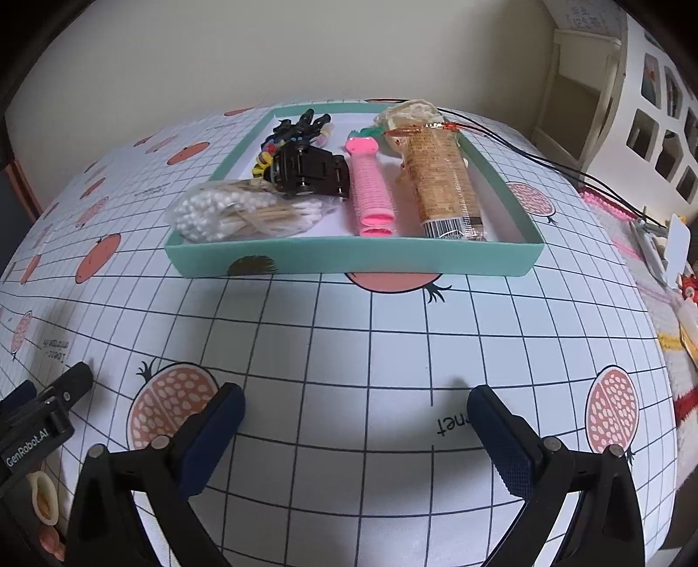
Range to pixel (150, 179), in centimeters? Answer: 26.2
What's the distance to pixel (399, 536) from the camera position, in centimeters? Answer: 7.9
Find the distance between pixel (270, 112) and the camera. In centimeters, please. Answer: 28.3
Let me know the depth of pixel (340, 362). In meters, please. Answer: 0.125
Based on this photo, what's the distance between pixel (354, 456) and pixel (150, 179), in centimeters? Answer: 40.4
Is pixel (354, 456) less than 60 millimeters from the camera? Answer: No
